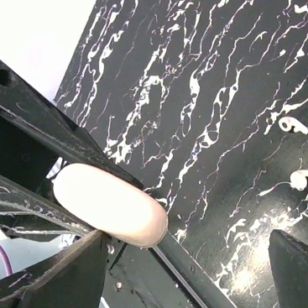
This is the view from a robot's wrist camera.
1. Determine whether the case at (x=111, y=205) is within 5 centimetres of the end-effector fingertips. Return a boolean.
True
